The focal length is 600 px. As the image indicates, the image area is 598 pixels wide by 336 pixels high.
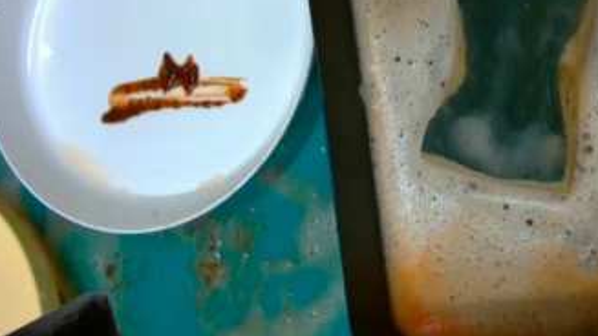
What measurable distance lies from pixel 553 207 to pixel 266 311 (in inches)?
5.36

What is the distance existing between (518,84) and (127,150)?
0.645 ft

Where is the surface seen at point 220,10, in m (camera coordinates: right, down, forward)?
(-0.037, -0.076, 0.289)

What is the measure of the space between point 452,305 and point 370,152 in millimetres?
70

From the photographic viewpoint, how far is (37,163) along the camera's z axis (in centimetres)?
32.4

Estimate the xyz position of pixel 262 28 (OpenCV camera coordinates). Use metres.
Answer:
(-0.016, -0.065, 0.278)

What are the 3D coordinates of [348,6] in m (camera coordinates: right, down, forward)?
(0.021, -0.070, 0.252)

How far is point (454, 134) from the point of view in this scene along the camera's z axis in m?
0.212

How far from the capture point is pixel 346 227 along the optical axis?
0.232 metres

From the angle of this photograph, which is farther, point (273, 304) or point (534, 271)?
point (273, 304)

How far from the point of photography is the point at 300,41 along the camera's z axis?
0.269 m

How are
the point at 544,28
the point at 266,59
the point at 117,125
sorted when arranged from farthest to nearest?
the point at 117,125 > the point at 266,59 > the point at 544,28

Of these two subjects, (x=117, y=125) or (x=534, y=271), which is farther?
(x=117, y=125)

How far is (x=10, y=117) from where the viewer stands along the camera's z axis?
326 mm

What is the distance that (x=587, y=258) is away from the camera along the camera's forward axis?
0.212 m

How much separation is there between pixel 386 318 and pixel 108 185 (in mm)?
157

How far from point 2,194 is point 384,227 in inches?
8.61

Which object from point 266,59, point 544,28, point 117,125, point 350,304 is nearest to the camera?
point 544,28

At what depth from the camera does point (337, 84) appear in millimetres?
238

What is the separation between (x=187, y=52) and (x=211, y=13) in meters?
0.022

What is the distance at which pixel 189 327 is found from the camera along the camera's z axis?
0.298 m

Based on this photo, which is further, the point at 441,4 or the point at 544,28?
the point at 441,4

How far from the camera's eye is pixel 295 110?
0.267 metres
